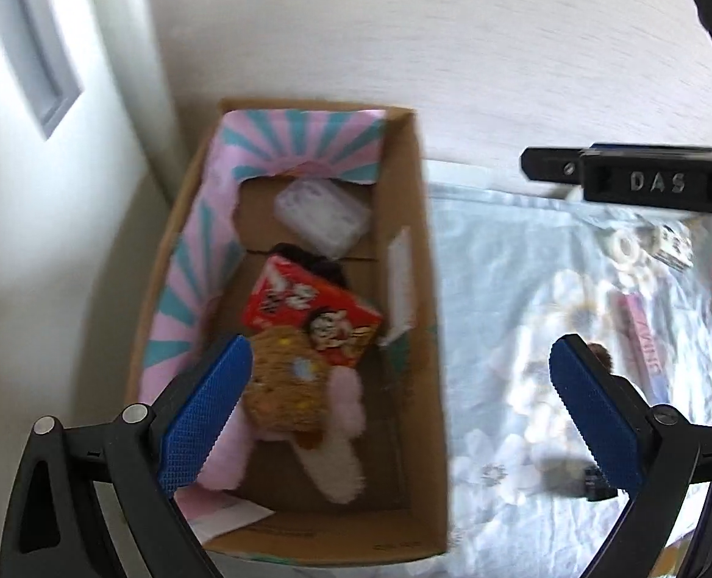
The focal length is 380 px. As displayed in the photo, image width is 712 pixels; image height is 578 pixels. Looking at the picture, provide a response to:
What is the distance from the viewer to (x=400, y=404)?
253 millimetres

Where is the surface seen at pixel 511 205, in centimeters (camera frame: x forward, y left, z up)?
(37.5, -16.8, 9.0)

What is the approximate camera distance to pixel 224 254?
285 mm

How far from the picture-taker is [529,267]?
344 millimetres

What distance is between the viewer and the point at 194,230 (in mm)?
236

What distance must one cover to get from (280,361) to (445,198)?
0.250 m

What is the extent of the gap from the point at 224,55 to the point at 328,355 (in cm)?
24.9

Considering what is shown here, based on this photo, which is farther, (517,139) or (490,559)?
(517,139)

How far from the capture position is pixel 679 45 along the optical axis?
167 mm

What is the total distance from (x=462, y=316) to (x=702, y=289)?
356 millimetres

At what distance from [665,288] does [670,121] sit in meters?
0.204

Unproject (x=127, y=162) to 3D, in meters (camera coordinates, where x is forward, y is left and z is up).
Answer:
(0.256, 0.193, 0.098)

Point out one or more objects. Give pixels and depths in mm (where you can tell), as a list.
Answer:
- red snack pack (311,310): 254 mm
- clear plastic case (321,215)
- cardboard box (425,346): 211 mm
- pink tube (643,340): 302 mm

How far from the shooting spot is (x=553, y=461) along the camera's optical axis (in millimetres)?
257

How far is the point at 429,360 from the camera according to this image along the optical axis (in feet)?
0.668

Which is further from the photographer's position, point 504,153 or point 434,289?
point 504,153

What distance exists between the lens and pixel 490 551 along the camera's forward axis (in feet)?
0.739
